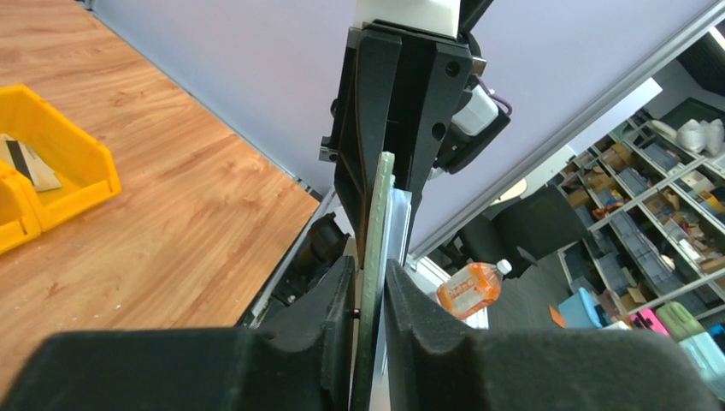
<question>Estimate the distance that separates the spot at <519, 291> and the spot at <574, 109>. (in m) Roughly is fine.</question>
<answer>3.1</answer>
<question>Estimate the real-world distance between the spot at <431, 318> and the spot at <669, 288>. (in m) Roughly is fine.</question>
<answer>4.8</answer>
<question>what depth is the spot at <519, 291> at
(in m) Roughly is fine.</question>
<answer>3.5</answer>
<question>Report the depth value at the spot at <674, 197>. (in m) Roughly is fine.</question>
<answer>4.3</answer>
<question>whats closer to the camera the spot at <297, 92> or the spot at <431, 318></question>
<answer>spot at <431, 318></answer>
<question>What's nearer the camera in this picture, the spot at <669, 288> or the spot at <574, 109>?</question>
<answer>spot at <574, 109></answer>
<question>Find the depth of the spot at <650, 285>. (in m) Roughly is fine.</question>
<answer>3.9</answer>
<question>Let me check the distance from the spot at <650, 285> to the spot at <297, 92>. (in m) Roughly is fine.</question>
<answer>4.5</answer>
